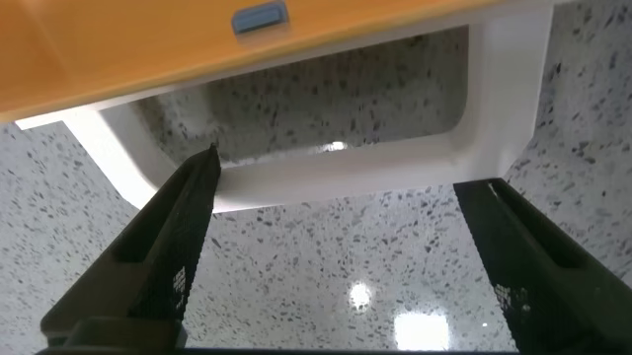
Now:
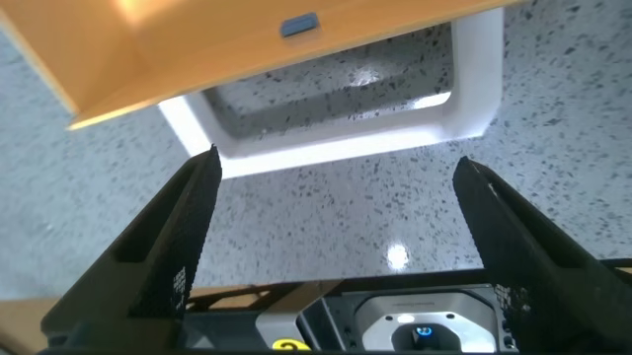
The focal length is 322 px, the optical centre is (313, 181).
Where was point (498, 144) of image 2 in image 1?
[481, 295]
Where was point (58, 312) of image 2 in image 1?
on the gripper
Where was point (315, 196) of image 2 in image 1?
[296, 322]
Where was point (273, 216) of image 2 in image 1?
[249, 334]
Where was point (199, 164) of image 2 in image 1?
on the gripper
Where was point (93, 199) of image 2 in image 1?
[44, 303]
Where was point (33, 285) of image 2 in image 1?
out of view
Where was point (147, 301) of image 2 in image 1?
on the gripper
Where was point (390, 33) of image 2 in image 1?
moved
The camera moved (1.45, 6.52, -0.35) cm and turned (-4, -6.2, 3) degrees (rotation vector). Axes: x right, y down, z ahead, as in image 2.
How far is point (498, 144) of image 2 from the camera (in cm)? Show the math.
Same point in image 1: (481, 295)
Lens distortion: small
With the camera's turn undone = (481, 295) rotated by (4, 6.2, -3) degrees = (529, 267)
Disparity in y = 267 - 144 = 123 px
Pixels from centre = 267 - 181 = 86 px
Depth = (focal length * move down - pixels from centre * move ahead) / disparity = (322 * 6.52 - 86 * (-0.35)) / 123 = (2099.44 - (-30.1)) / 123 = 2129.54 / 123 = 17.3 cm
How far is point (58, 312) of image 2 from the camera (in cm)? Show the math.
Same point in image 1: it moves with the camera, so can't triangulate
Estimated depth ≈ 6.5 cm
